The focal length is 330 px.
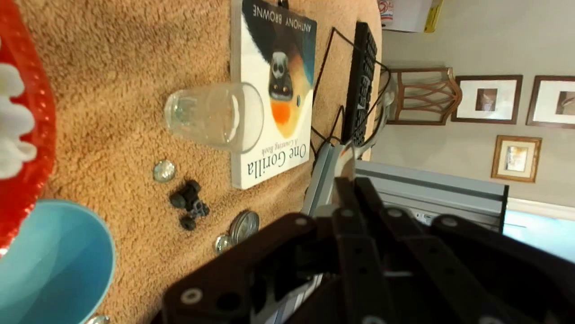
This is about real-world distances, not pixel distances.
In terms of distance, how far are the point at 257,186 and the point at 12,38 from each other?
269 mm

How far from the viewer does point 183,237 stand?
28.5 centimetres

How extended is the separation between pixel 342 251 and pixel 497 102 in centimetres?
264.4

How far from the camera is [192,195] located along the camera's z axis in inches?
10.79

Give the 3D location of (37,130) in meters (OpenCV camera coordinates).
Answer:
(-0.101, -0.013, 0.132)

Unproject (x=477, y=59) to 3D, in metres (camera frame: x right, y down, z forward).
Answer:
(1.300, -0.719, 2.289)

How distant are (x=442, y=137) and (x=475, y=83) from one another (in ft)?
1.412

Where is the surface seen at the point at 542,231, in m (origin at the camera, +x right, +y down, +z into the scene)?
(1.746, 0.471, 2.281)

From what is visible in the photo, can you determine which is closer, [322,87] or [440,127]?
[322,87]

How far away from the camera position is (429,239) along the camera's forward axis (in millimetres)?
103

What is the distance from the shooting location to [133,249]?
9.51 inches

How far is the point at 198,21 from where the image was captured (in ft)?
0.861

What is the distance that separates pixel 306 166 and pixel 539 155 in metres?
2.394

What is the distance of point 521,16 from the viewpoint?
212.7 cm

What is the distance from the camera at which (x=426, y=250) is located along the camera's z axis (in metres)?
0.097

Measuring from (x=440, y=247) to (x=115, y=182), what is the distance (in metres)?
0.201

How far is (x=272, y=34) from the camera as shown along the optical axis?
340 millimetres

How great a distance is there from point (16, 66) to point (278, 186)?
31.4cm

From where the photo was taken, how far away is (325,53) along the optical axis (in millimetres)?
504

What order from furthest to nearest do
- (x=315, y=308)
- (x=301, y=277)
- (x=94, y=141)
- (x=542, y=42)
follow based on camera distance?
(x=542, y=42), (x=94, y=141), (x=301, y=277), (x=315, y=308)

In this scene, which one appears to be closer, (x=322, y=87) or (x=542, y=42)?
(x=322, y=87)

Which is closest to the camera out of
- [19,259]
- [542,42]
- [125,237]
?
[19,259]

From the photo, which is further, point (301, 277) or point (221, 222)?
point (221, 222)
